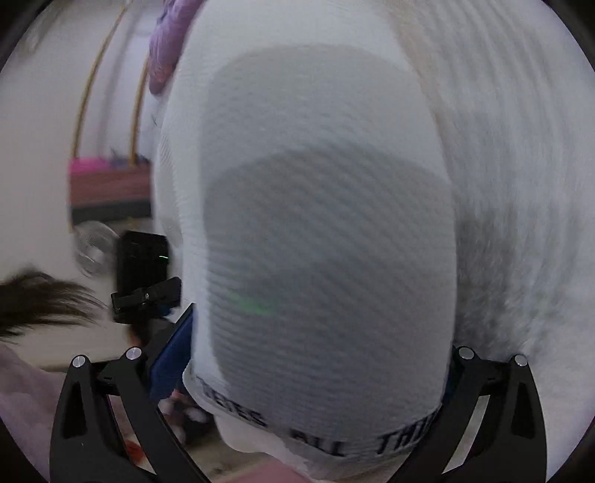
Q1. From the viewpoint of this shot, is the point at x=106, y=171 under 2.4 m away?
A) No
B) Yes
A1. B

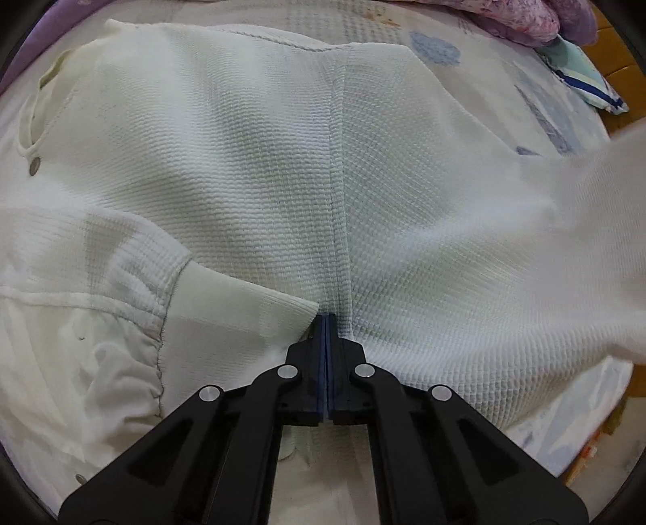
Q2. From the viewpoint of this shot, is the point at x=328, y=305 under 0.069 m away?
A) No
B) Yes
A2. A

